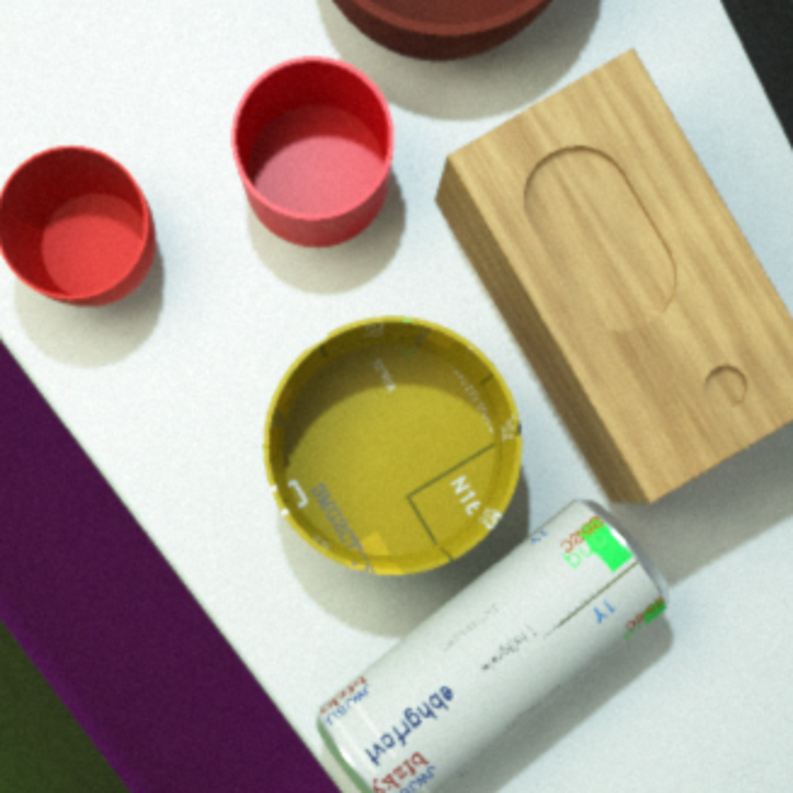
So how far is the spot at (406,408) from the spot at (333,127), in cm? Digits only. 11.5
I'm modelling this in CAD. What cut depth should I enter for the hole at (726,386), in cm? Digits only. 0.4
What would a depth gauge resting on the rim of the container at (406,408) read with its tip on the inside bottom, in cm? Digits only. 4.8
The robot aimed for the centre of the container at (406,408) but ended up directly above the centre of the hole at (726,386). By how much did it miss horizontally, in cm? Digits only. 11.6
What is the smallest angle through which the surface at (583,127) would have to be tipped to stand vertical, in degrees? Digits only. 90
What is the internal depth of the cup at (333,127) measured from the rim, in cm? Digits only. 5.4
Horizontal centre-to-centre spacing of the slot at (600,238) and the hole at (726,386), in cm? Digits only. 6.7
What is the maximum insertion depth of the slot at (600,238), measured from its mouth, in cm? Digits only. 0.4
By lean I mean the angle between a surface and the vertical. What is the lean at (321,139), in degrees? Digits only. 90
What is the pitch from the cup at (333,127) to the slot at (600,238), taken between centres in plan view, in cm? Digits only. 10.7
